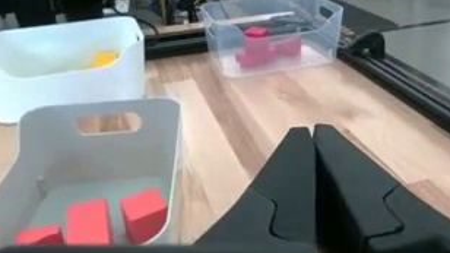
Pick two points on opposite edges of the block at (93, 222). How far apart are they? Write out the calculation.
Physical size ≈ 3.2 cm
Endpoints: (67, 222), (110, 222)
Size in pixels = 110 - 67 = 43 px
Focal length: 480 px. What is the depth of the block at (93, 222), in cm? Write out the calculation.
Distance = focal length * physical size / size in pixels = 480 * 3.2 / 43 = 35.7 cm
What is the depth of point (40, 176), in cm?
41.9
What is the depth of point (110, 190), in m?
0.43
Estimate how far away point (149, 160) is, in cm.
43.9
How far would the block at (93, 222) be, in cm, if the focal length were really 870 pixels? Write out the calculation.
Distance = focal length * physical size / size in pixels = 870 * 3.2 / 43 = 64.7 cm
